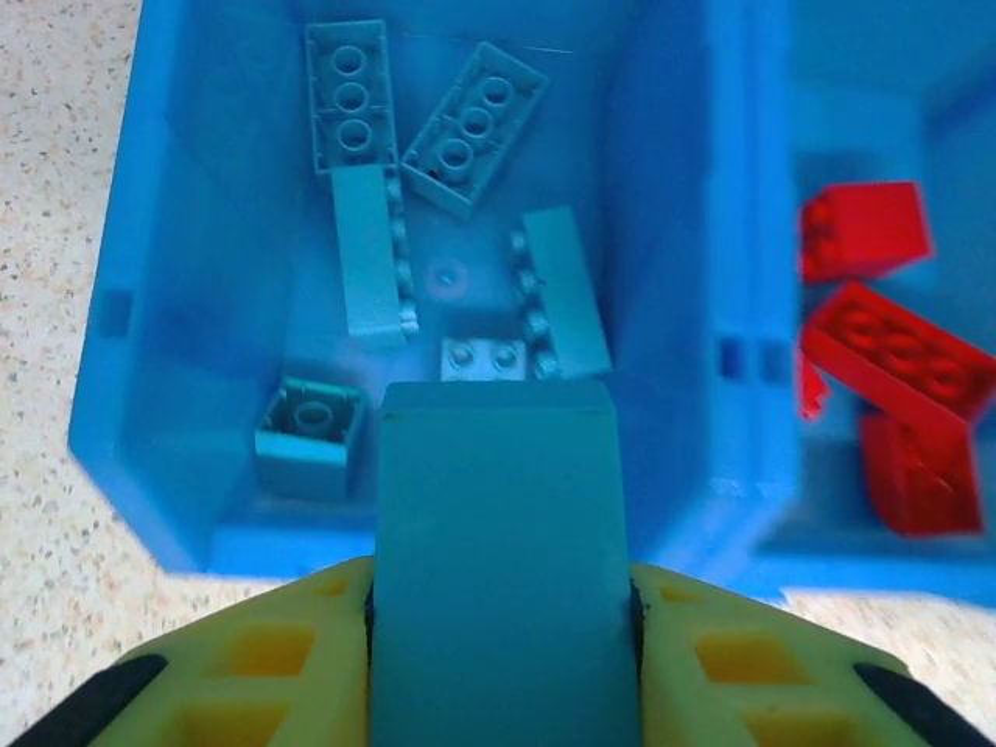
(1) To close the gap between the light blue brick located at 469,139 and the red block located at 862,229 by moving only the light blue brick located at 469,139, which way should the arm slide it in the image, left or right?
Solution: Right
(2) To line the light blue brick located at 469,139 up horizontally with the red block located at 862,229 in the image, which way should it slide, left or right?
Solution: Right
